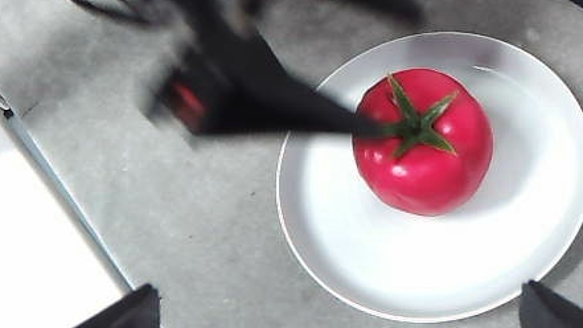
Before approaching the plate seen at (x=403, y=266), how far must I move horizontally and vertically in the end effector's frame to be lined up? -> 0.036 meters to the right / 0.109 meters down
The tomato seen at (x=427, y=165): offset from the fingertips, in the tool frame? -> 0.043 meters to the right / 0.039 meters down / 0.171 meters forward
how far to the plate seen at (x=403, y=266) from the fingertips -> 0.223 meters
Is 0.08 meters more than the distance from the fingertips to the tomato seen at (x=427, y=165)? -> No
